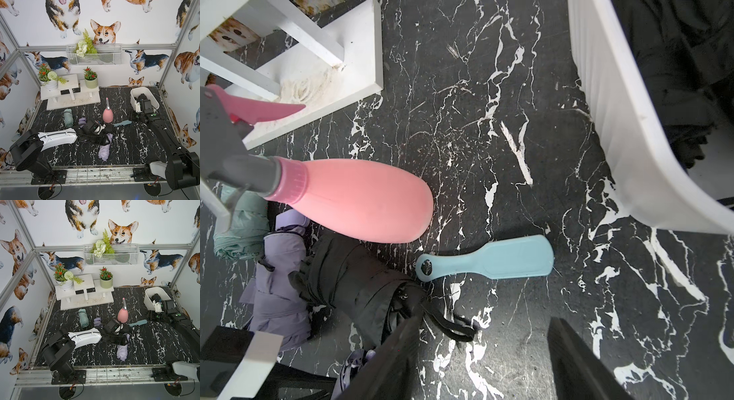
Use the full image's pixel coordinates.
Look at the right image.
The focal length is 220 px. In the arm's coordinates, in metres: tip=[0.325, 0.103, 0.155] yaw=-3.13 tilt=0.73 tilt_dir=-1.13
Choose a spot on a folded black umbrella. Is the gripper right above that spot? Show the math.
Folded black umbrella: pixel (354, 276)
Spot straight below the gripper: (534, 283)
Offset right in the picture ≈ -0.184 m
Offset up in the picture ≈ 0.002 m
Picture right, in the arm's axes = (cos(yaw), sin(yaw)) = (cos(-3.13), sin(-3.13)) = (-1.000, -0.012)
Picture up, in the arm's axes = (-sin(yaw), cos(yaw)) = (0.012, -1.000)
Move = offset right × picture right + offset up × picture up = -0.184 × (-1.000, -0.012) + 0.002 × (0.012, -1.000) = (0.184, 0.000) m
Target = tip + move = (0.325, 0.103) + (0.184, 0.000) = (0.509, 0.103) m
Length of the move = √(0.184² + 0.000²) = 0.184 m
Lined up (within 0.02 m)? 0.184 ≥ 0.02, so no
